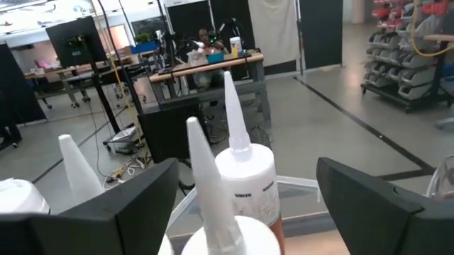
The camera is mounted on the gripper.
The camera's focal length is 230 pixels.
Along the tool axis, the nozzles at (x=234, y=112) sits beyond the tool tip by 7 centimeters.
